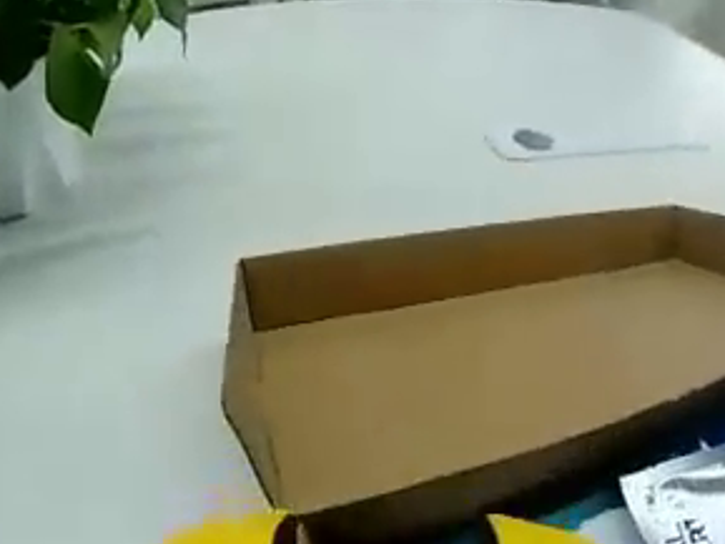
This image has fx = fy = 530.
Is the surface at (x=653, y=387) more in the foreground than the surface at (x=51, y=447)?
Yep
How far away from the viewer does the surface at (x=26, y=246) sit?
Estimated at 36.1 cm.
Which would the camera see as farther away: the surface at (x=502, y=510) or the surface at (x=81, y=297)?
The surface at (x=81, y=297).
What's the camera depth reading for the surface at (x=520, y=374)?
Looks like 22.3 cm.
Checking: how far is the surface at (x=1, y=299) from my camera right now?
Close to 31.8 cm.
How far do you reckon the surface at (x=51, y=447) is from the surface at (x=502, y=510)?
Looks like 22.9 cm.
